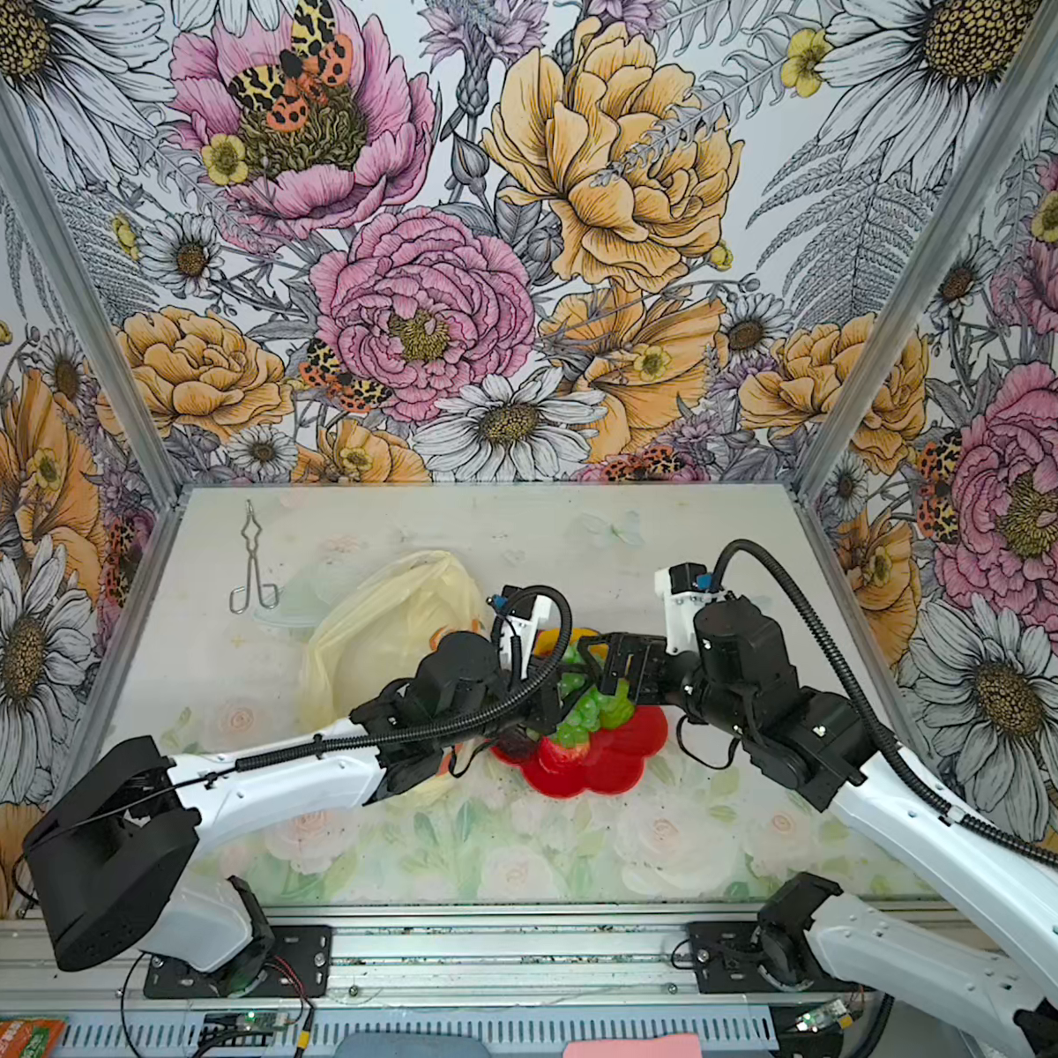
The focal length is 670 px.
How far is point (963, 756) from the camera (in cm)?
90.4
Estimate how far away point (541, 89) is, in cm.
80.1
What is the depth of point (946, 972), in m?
0.529
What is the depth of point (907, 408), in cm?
101.2
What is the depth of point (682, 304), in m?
1.007
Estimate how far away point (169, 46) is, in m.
0.760
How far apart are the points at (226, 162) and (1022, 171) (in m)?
0.972
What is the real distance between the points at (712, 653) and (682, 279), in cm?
63.8
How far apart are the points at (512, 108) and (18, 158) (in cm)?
60.6
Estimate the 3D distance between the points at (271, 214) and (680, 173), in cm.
54.3
